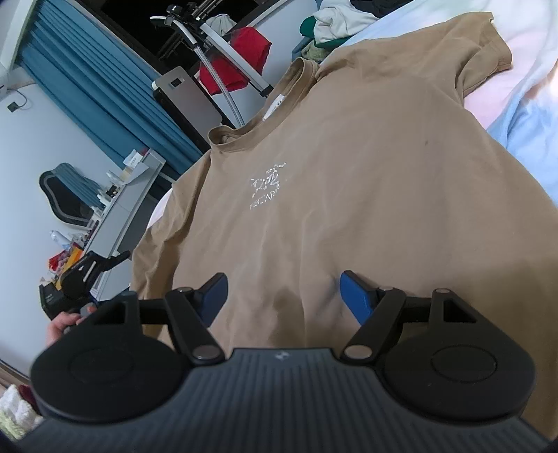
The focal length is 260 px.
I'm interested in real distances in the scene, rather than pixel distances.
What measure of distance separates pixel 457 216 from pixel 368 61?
0.844 ft

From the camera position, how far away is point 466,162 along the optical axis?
13.7 cm

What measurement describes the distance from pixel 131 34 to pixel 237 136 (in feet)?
6.725

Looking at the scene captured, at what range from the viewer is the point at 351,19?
0.812 m

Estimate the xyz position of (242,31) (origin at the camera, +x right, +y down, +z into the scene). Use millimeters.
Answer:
(-209, -947, 1046)

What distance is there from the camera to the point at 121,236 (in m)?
1.268

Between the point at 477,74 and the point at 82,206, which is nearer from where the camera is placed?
the point at 477,74

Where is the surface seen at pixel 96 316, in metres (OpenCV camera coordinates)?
(-0.061, 0.032, 0.063)

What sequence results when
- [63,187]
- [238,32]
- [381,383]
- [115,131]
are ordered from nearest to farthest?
[381,383] < [238,32] < [63,187] < [115,131]

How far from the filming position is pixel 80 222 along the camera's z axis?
1334mm

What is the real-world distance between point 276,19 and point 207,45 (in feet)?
1.922

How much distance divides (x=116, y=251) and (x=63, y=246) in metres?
0.327

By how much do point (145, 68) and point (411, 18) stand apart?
5.917 feet

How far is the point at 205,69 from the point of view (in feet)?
3.743

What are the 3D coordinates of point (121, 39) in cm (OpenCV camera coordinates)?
(-125.7, -138.9, 134.5)

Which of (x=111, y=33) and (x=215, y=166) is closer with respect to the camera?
(x=215, y=166)

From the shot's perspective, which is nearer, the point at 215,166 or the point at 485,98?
the point at 485,98

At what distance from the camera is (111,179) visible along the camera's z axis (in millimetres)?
1616

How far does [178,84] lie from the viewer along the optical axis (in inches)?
38.57

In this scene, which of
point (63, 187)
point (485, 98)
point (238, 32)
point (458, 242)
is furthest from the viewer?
point (63, 187)

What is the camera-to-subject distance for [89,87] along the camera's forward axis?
4.702ft

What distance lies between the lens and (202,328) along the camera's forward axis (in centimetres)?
6.8
